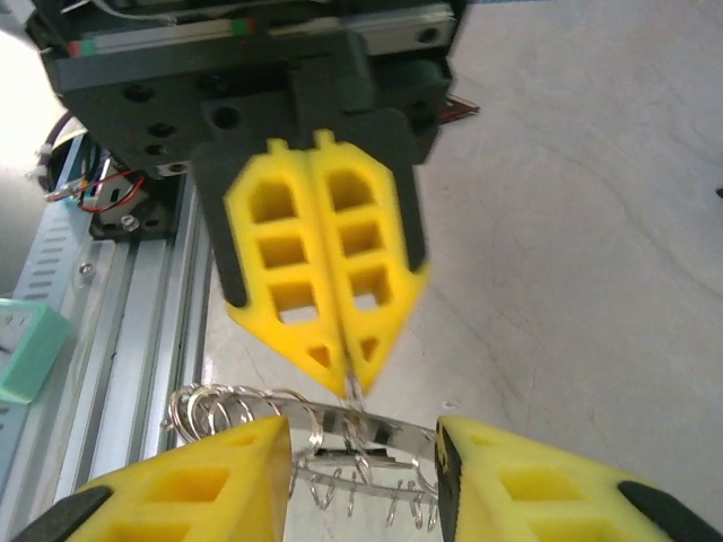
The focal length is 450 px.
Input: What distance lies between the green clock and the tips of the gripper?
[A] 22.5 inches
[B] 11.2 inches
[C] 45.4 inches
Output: [B] 11.2 inches
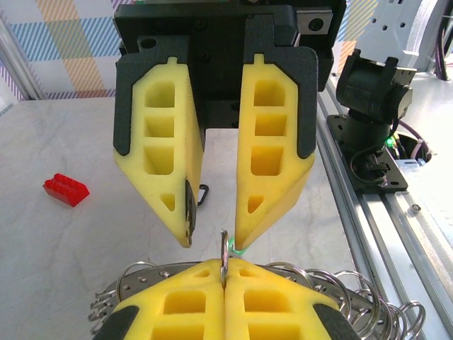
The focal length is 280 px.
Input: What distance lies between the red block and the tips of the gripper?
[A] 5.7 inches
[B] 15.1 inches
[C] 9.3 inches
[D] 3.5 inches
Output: [B] 15.1 inches
